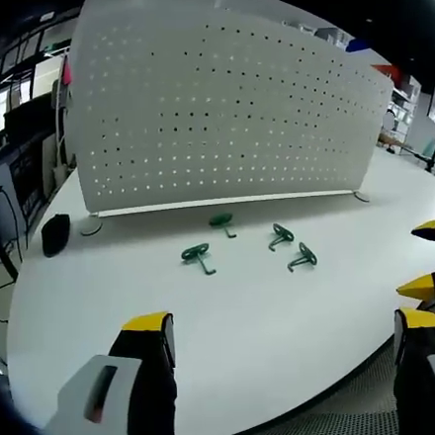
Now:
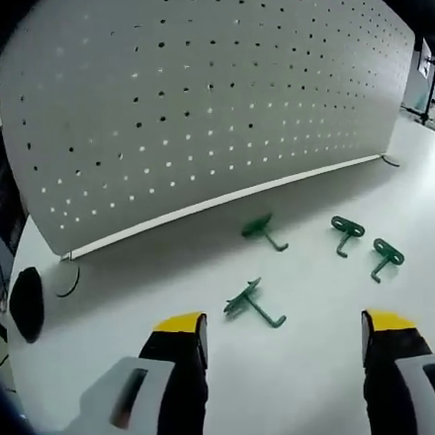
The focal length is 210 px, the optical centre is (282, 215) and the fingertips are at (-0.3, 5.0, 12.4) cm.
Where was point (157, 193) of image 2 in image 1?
[164, 188]
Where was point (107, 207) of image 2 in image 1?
[131, 189]
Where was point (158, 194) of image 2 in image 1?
[165, 189]
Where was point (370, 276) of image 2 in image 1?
[286, 266]
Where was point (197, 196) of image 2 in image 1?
[190, 196]
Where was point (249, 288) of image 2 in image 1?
[200, 248]
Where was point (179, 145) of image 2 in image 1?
[183, 161]
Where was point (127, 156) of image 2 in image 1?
[149, 161]
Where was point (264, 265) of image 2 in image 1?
[216, 243]
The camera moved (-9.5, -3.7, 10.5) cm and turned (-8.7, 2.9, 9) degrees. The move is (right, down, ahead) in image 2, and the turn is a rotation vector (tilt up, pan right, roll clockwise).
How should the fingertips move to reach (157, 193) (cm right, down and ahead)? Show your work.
Same point in image 1: (164, 188)
Lens distortion: too large to triangulate
Depth by eye ≈ 20.8 cm
Right of the camera ≈ -14.3 cm
Down from the camera ≈ -2.5 cm
From the fingertips = (right, down, depth) − fingertips = (-14.3, -2.5, 20.8) − (-0.3, 5.0, 12.4) = (-14.0, -7.5, 8.4) cm
Between the fingers? no
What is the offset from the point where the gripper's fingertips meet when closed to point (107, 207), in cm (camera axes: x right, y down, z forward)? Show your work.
Same point in image 1: (131, 189)
Lens distortion: too large to triangulate
Depth by eye ≈ 17.1 cm
Right of the camera ≈ -19.4 cm
Down from the camera ≈ -0.9 cm
From the fingertips = (right, down, depth) − fingertips = (-19.4, -0.9, 17.1) − (-0.3, 5.0, 12.4) = (-19.1, -5.9, 4.7) cm
Between the fingers? no
